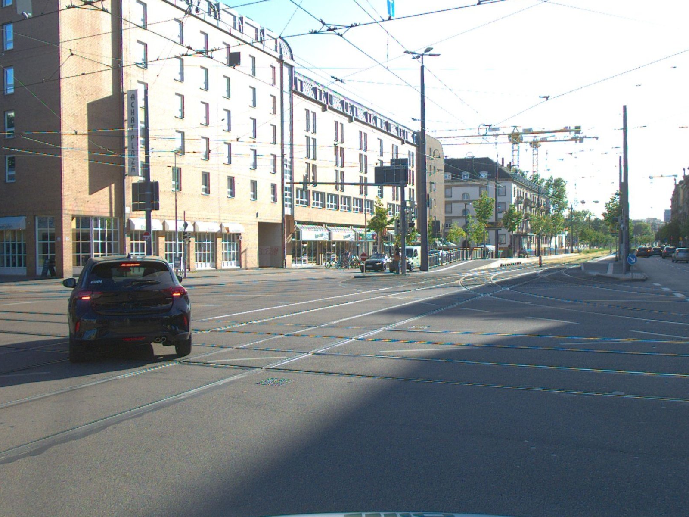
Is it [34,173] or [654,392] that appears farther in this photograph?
[34,173]

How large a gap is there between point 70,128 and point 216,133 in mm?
16455

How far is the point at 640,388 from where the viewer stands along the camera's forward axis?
7.18 m

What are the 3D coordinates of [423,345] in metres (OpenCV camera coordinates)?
(1.18, 1.24, 10.37)

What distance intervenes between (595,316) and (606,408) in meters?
8.09

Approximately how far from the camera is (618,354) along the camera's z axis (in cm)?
939

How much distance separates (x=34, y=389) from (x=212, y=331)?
188 inches

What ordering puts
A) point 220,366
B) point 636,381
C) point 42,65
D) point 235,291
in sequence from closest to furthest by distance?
point 636,381, point 220,366, point 235,291, point 42,65

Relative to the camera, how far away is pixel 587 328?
12259 mm

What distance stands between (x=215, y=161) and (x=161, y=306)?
51.1 meters

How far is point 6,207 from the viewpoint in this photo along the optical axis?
4683cm

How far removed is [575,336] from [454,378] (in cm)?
443

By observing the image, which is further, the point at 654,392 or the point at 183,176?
the point at 183,176

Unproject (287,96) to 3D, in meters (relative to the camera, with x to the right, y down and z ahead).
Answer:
(-5.88, -15.77, 71.11)

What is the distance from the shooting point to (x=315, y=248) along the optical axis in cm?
7966

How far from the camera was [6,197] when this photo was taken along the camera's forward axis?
154 feet

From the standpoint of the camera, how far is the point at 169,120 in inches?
2105

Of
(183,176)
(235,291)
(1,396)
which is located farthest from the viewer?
(183,176)

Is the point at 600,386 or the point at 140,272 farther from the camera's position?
the point at 140,272

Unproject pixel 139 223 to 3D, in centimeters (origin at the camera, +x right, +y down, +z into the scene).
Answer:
(-1484, -239, 5079)

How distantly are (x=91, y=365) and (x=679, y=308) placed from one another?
13209mm

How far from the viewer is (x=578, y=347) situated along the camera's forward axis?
10.0 metres

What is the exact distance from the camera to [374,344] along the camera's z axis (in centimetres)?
1051
